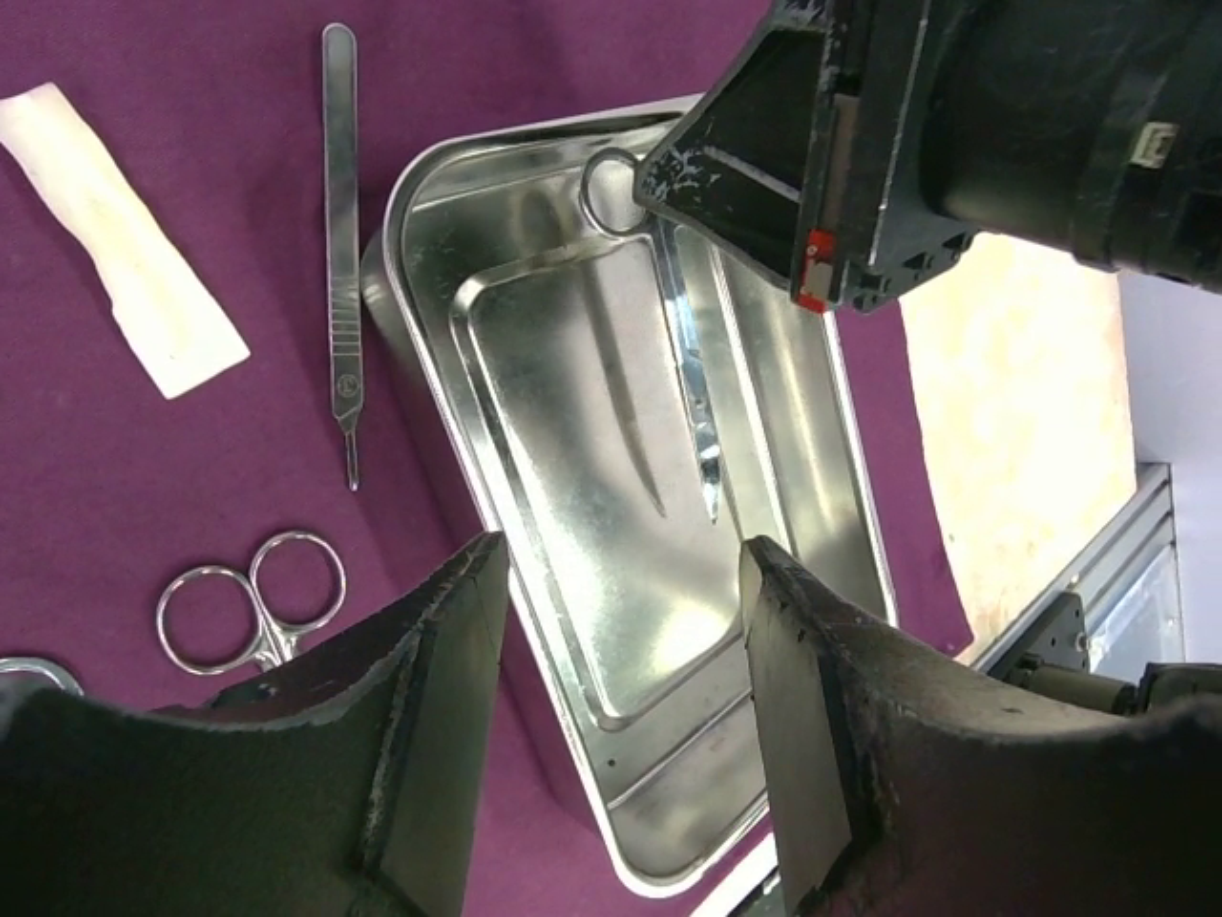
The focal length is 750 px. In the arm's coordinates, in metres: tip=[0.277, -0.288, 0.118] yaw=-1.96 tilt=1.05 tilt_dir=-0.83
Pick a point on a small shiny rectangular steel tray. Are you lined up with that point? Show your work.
Small shiny rectangular steel tray: pixel (520, 319)
Spot straight below the gripper: (430, 529)
Gap right in the image: about 0.030 m
Gap up in the image: about 0.069 m
Image right, in the arm's axes = (cos(yaw), sin(yaw)) = (cos(-1.96), sin(-1.96)) = (-0.379, -0.925)
Image up, in the arm's axes = (-sin(yaw), cos(yaw)) = (0.925, -0.379)
Move = gap right * image right + gap up * image up = 0.030 * (-0.379, -0.925) + 0.069 * (0.925, -0.379) = (0.052, -0.054) m
New position = tip + move = (0.277, -0.288) + (0.052, -0.054) = (0.329, -0.342) m
Distance to move = sqrt(0.052^2 + (-0.054)^2) = 0.075 m
Lined up (within 0.02 m)? 0.075 >= 0.02, so no
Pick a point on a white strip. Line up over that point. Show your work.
White strip: pixel (184, 339)
Spot straight below the gripper: (430, 529)
Gap right in the image: about -0.068 m
Gap up in the image: about 0.051 m
Image right, in the arm's axes = (cos(yaw), sin(yaw)) = (cos(-1.96), sin(-1.96)) = (-0.379, -0.925)
Image up, in the arm's axes = (-sin(yaw), cos(yaw)) = (0.925, -0.379)
Move = gap right * image right + gap up * image up = -0.068 * (-0.379, -0.925) + 0.051 * (0.925, -0.379) = (0.073, 0.044) m
New position = tip + move = (0.277, -0.288) + (0.073, 0.044) = (0.350, -0.244) m
Distance to move = sqrt(0.073^2 + 0.044^2) = 0.085 m
Lined up before moving (within 0.02 m)? 0.085 >= 0.02, so no
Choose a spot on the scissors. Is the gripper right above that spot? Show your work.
Scissors: pixel (273, 644)
Spot straight below the gripper: (430, 529)
Gap right in the image: about -0.045 m
Gap up in the image: about -0.030 m
Image right, in the arm's axes = (cos(yaw), sin(yaw)) = (cos(-1.96), sin(-1.96)) = (-0.379, -0.925)
Image up, in the arm's axes = (-sin(yaw), cos(yaw)) = (0.925, -0.379)
Move = gap right * image right + gap up * image up = -0.045 * (-0.379, -0.925) + (-0.030) * (0.925, -0.379) = (-0.011, 0.053) m
New position = tip + move = (0.277, -0.288) + (-0.011, 0.053) = (0.266, -0.235) m
Distance to move = sqrt((-0.011)^2 + 0.053^2) = 0.054 m
Lined up (within 0.02 m)? 0.054 >= 0.02, so no
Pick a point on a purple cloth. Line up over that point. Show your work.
Purple cloth: pixel (134, 486)
Spot straight below the gripper: (430, 529)
Gap right in the image: about -0.078 m
Gap up in the image: about 0.013 m
Image right, in the arm's axes = (cos(yaw), sin(yaw)) = (cos(-1.96), sin(-1.96)) = (-0.379, -0.925)
Image up, in the arm's axes = (-sin(yaw), cos(yaw)) = (0.925, -0.379)
Move = gap right * image right + gap up * image up = -0.078 * (-0.379, -0.925) + 0.013 * (0.925, -0.379) = (0.042, 0.067) m
New position = tip + move = (0.277, -0.288) + (0.042, 0.067) = (0.319, -0.221) m
Distance to move = sqrt(0.042^2 + 0.067^2) = 0.079 m
Lined up before moving (within 0.02 m)? 0.079 >= 0.02, so no
